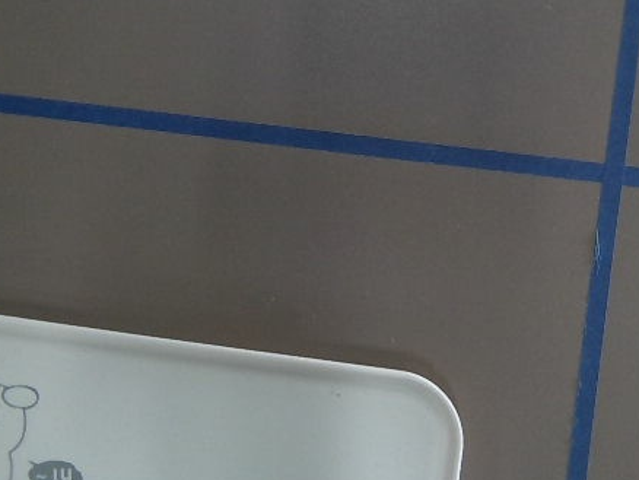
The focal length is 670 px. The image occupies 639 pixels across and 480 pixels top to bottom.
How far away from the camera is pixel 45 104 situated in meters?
0.36

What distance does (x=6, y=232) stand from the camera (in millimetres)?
359

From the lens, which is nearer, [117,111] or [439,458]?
[439,458]

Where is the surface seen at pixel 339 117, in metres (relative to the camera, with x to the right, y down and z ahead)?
(0.010, -0.064, 0.355)

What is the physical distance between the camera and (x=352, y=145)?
1.162 ft

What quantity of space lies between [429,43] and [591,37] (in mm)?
84

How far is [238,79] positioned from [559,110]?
168mm

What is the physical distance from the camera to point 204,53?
0.36 meters

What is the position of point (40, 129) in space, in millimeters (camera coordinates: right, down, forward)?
(-148, -58, 362)

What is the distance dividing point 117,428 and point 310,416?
10.1cm

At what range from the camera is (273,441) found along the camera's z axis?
1.128ft

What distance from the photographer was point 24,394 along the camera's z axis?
0.35 m

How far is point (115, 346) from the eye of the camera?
349 mm

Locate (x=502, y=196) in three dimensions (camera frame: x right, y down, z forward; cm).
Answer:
(9.5, -2.3, 34.9)

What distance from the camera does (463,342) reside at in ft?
1.13

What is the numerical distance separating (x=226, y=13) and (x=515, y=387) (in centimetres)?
24.6

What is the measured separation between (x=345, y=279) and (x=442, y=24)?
0.14 meters

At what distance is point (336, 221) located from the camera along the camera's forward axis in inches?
13.87

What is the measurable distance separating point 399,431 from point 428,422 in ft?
0.05
